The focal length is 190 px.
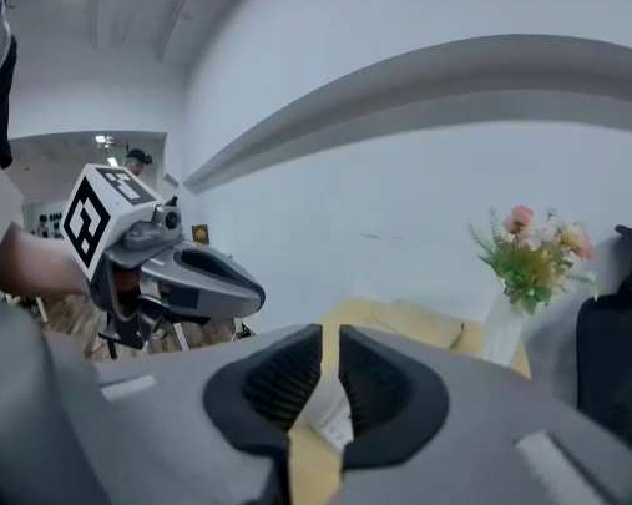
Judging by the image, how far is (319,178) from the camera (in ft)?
2.50

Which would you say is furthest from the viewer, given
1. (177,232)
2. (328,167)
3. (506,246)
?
(328,167)

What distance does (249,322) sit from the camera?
5.125 ft

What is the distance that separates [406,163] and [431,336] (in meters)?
0.51

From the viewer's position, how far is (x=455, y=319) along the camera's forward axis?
0.45 m

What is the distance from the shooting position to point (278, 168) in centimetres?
93.6

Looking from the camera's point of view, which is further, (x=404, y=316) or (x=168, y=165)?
(x=168, y=165)

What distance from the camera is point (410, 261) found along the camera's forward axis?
1.891 ft

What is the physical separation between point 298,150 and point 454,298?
87.9 cm

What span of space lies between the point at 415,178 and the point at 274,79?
0.73m

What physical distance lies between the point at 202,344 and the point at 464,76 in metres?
2.14

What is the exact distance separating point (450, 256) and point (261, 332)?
1425 millimetres

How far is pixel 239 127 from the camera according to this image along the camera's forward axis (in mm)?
850

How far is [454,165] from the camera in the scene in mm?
420

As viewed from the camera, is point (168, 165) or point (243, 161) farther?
point (168, 165)

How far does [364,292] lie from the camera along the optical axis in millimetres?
728

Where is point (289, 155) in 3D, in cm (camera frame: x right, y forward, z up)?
(-13.7, 85.8, 48.0)

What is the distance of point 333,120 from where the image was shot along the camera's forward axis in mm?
655

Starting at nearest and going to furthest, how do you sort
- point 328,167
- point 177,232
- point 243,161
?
point 177,232
point 328,167
point 243,161

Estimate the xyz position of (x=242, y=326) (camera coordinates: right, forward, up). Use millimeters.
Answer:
(-635, 1558, -641)

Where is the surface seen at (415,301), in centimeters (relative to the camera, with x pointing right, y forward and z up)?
(33.7, 59.0, -17.3)

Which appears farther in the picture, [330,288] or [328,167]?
[330,288]

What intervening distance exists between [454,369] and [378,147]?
67.0cm
